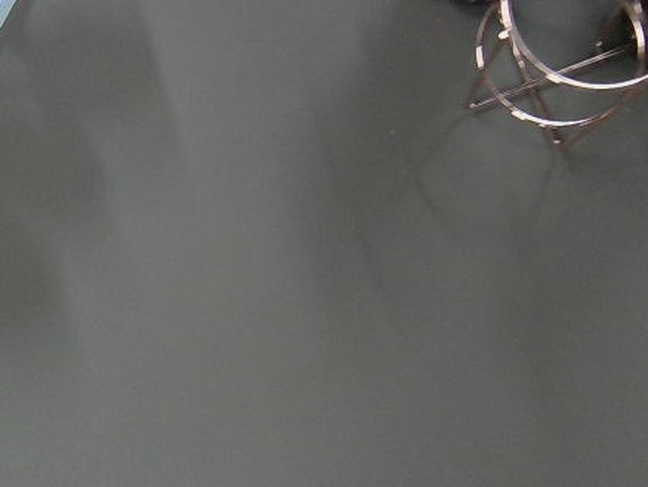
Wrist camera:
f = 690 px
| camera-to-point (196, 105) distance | 44 centimeters |
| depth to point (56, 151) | 44 centimeters |
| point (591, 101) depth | 43 centimeters |
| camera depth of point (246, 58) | 44 centimeters |
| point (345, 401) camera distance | 41 centimeters |
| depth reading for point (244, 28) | 44 centimeters |
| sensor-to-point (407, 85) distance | 44 centimeters |
